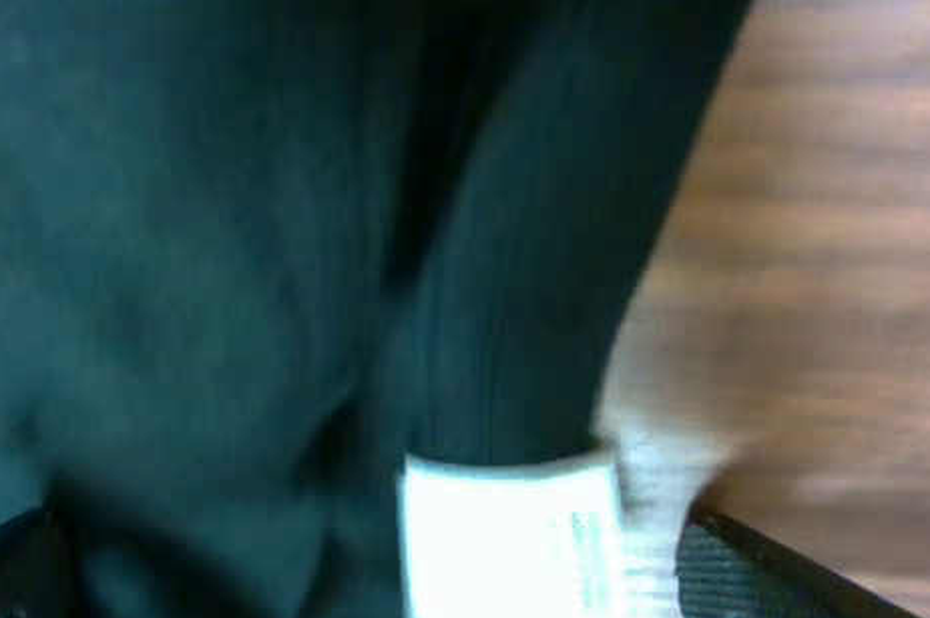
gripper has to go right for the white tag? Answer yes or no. yes
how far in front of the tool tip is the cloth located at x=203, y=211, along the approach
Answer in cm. 0.7 cm
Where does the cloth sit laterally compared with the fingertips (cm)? left by 2.1 cm
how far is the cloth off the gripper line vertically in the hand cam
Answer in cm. up by 4.8 cm
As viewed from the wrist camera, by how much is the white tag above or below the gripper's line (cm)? up by 0.6 cm
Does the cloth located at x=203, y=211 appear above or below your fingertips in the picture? above
